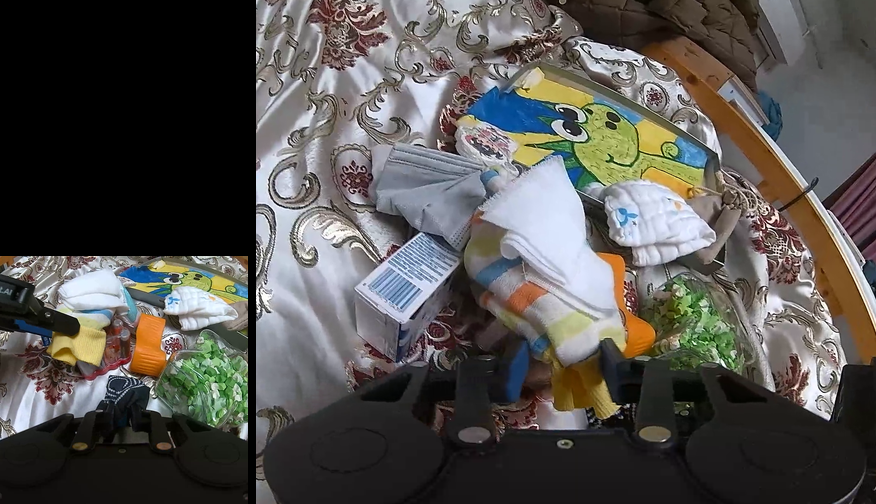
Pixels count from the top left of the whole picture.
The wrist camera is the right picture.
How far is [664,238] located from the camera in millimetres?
302

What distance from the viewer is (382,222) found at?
21.0cm

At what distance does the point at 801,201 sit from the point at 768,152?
0.117m

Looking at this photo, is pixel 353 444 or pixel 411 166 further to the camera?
pixel 411 166

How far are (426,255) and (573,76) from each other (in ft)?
1.371

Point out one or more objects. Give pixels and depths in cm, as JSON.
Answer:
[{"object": "satin bedspread", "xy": [315, 185], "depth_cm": 17.0}, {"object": "brown quilted jacket", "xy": [665, 17], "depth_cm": 55.4}]

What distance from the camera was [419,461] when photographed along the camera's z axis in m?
0.044

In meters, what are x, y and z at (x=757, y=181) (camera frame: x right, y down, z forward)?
(0.391, -0.149, 0.526)

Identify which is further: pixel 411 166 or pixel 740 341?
pixel 740 341

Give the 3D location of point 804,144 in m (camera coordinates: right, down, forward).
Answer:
(2.196, -1.040, 2.061)

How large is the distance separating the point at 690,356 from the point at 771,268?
277mm

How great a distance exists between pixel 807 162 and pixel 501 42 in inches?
113.62

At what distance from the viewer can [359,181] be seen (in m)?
0.217

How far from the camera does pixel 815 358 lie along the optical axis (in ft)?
1.145

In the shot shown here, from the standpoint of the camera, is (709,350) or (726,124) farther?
(726,124)

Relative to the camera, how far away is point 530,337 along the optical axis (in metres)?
0.152

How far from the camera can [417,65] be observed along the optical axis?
36.4 cm

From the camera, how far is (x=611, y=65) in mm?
593
